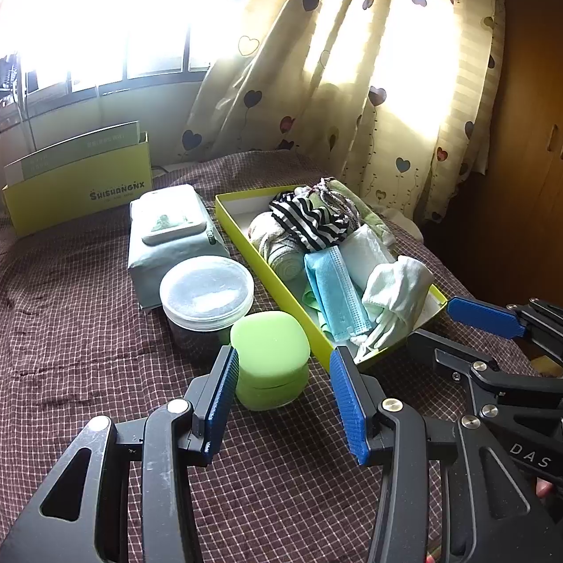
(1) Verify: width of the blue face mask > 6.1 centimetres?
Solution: No
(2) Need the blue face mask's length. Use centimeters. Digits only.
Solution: 8
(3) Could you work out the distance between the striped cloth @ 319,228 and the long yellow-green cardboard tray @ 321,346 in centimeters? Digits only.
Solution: 11
